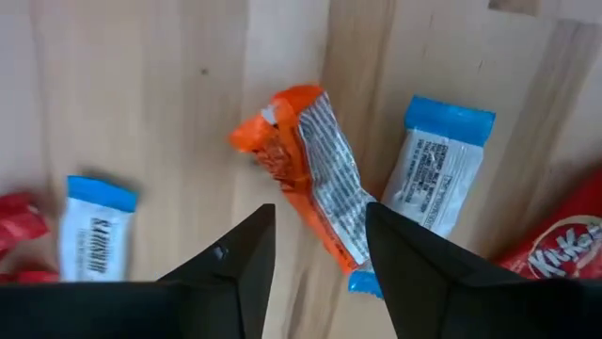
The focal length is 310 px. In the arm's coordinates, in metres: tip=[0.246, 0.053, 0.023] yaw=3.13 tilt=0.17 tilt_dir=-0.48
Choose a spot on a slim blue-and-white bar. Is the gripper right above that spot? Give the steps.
Slim blue-and-white bar: at (435, 167)
Spot straight below the gripper: (329, 211)
Error right in the picture ≈ 0.041 m
Error up in the picture ≈ 0.015 m
Picture right, in the arm's axes = (cos(yaw), sin(yaw)) = (cos(3.13), sin(3.13)) = (-1.000, 0.012)
Picture up, in the arm's axes = (-sin(yaw), cos(yaw)) = (-0.012, -1.000)
Move = error right * picture right + error up * picture up = 0.041 * (-1.000, 0.012) + 0.015 * (-0.012, -1.000) = (-0.041, -0.015) m
Goal = tip + move = (0.246, 0.053) + (-0.041, -0.015) = (0.205, 0.038) m
Length of the move = sqrt((-0.041)^2 + (-0.015)^2) = 0.044 m
Lined up (within 0.02 m)? 0.044 >= 0.02, so no
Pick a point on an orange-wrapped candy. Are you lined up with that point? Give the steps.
Orange-wrapped candy: at (308, 185)
Spot straight below the gripper: (329, 211)
Error right in the picture ≈ -0.008 m
Error up in the picture ≈ 0.010 m
Picture right, in the arm's axes = (cos(yaw), sin(yaw)) = (cos(3.13), sin(3.13)) = (-1.000, 0.012)
Picture up, in the arm's axes = (-sin(yaw), cos(yaw)) = (-0.012, -1.000)
Move = error right * picture right + error up * picture up = -0.008 * (-1.000, 0.012) + 0.010 * (-0.012, -1.000) = (0.008, -0.010) m
Goal = tip + move = (0.246, 0.053) + (0.008, -0.010) = (0.254, 0.043) m
Length of the move = sqrt(0.008^2 + (-0.010)^2) = 0.013 m
Lined up (within 0.02 m)? 0.013 < 0.02, so yes
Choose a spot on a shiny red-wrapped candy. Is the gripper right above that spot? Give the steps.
Shiny red-wrapped candy: at (564, 247)
Spot straight below the gripper: (329, 211)
Error right in the picture ≈ 0.093 m
Error up in the picture ≈ -0.015 m
Picture right, in the arm's axes = (cos(yaw), sin(yaw)) = (cos(3.13), sin(3.13)) = (-1.000, 0.012)
Picture up, in the arm's axes = (-sin(yaw), cos(yaw)) = (-0.012, -1.000)
Move = error right * picture right + error up * picture up = 0.093 * (-1.000, 0.012) + (-0.015) * (-0.012, -1.000) = (-0.093, 0.016) m
Goal = tip + move = (0.246, 0.053) + (-0.093, 0.016) = (0.153, 0.069) m
Length of the move = sqrt((-0.093)^2 + 0.016^2) = 0.094 m
Lined up (within 0.02 m)? 0.094 >= 0.02, so no
